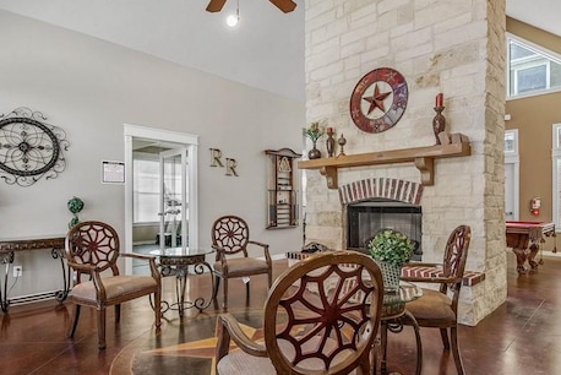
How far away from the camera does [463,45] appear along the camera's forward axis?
344 cm

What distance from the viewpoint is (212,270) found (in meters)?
3.93

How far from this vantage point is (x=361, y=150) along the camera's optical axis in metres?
4.24

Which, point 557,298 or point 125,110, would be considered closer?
point 557,298

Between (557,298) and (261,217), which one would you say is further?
(261,217)

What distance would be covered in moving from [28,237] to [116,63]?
8.28 ft

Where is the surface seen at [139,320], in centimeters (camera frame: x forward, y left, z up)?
(341, 136, -130)

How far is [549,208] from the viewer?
678cm

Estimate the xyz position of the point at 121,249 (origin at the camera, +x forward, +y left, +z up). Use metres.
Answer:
(4.95, 2.17, -0.87)

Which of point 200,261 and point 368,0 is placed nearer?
point 200,261

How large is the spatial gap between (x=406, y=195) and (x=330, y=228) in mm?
1116

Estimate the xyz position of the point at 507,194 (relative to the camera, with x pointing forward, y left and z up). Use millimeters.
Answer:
(7280, -4817, -157)

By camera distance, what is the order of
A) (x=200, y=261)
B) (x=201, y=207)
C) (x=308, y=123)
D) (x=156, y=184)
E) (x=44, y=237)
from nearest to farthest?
(x=200, y=261) → (x=44, y=237) → (x=308, y=123) → (x=201, y=207) → (x=156, y=184)

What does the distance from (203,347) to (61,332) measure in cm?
139

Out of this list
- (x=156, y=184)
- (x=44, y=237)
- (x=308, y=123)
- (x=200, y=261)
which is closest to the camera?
(x=200, y=261)

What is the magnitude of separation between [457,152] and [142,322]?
10.9 feet

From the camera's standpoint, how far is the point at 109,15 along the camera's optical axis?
472 centimetres

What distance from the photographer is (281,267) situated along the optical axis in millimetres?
5963

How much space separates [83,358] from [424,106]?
3.79 metres

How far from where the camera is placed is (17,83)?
429 cm

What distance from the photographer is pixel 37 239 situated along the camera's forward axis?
3893 mm

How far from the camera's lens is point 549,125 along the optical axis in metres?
6.86

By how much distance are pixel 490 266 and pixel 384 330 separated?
1.99 m
